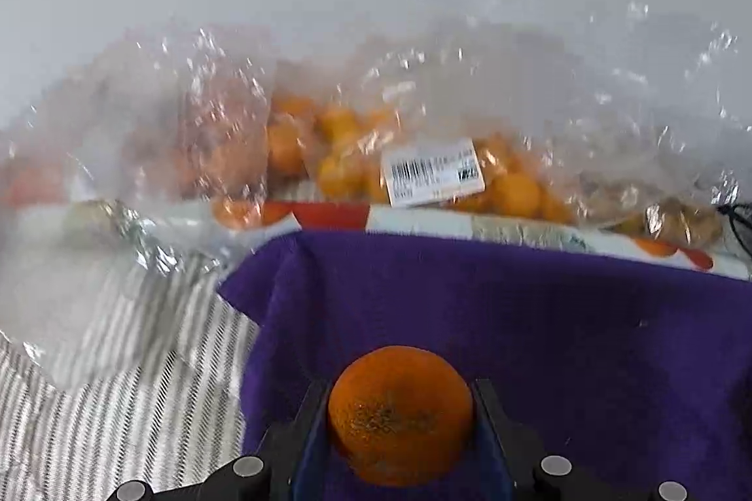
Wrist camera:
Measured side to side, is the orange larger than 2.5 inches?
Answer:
nope
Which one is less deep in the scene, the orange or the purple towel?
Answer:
the orange
